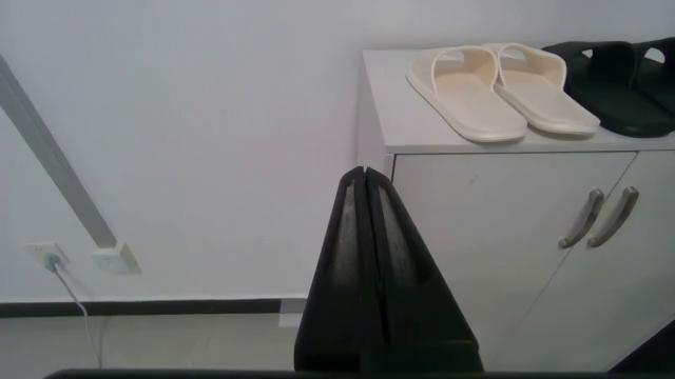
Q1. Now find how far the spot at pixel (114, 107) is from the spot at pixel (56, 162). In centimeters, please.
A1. They're about 15 cm apart.

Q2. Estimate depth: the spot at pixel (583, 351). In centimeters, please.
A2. Roughly 56 cm from the viewpoint.

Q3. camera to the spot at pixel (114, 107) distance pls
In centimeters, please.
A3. That's 50 cm.

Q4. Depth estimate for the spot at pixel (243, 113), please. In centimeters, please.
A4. Maybe 51 cm.

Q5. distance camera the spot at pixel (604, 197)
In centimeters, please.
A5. About 32 cm.

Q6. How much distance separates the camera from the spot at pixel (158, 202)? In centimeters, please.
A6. It's roughly 61 cm from the lens.

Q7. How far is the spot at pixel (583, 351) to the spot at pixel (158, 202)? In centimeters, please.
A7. I get 77 cm.

